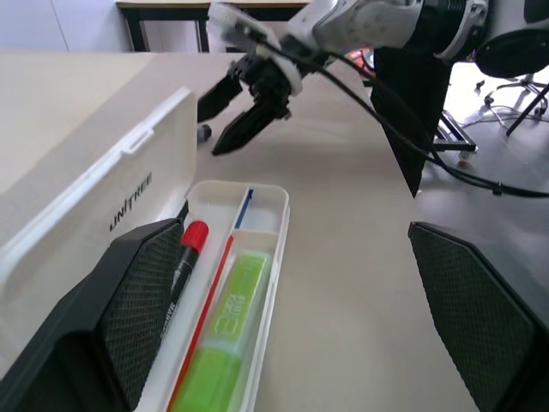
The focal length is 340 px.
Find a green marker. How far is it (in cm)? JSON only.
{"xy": [207, 390], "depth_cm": 16.5}
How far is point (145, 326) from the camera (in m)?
0.073
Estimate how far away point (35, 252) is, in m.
0.124
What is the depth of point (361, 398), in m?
0.169
